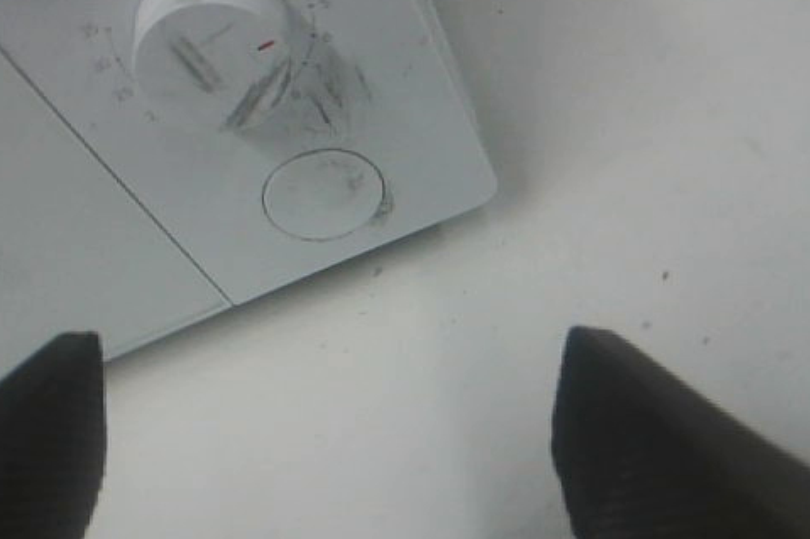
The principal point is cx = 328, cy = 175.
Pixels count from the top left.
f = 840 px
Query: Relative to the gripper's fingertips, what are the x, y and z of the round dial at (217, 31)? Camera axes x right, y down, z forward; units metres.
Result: [-0.024, -0.062, 0.063]
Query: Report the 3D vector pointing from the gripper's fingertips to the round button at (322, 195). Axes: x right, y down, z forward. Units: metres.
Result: [-0.002, -0.025, 0.121]
